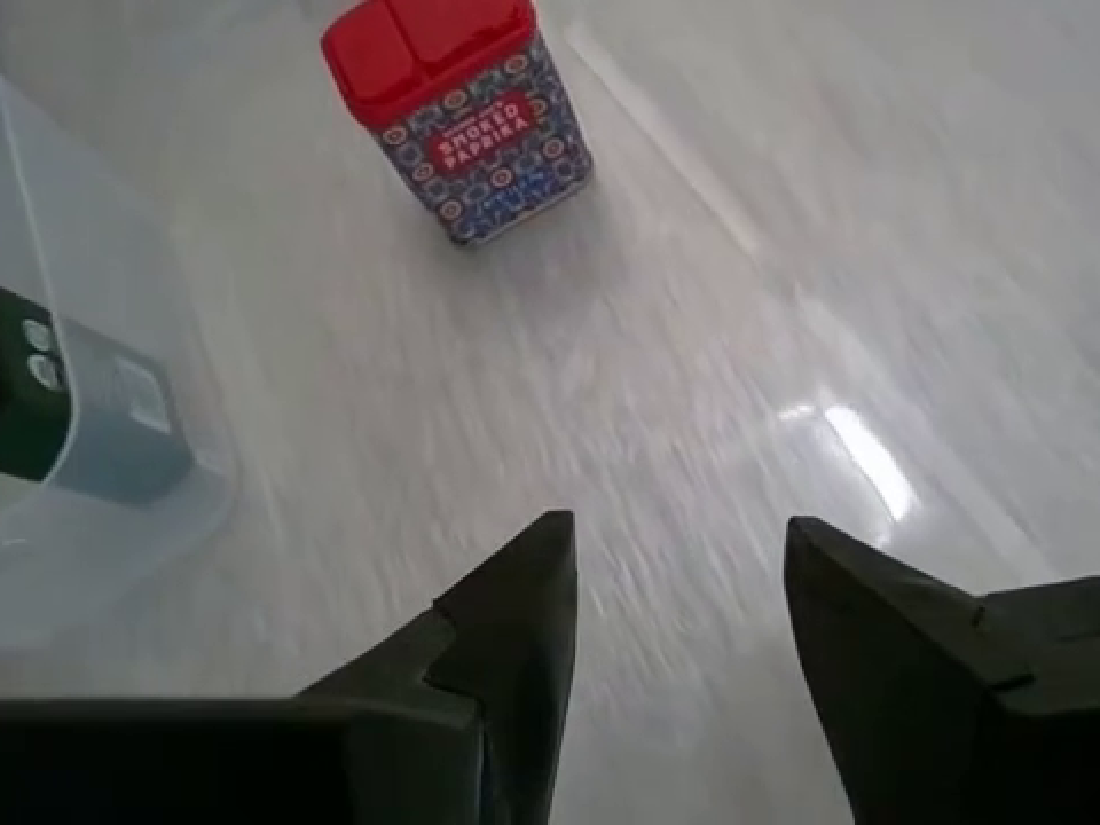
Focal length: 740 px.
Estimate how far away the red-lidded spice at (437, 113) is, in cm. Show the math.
Real size ≈ 6.3 cm
Opposite edges: (377, 144), (549, 57)
Size in pixels = √((549 − 377)² + (144 − 57)²) = 193 px
Depth = focal length × real size / size in pixels = 740 × 6.3 / 193 = 24.2 cm
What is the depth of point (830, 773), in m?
0.212
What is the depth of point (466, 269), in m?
0.302
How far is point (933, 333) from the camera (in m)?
0.249
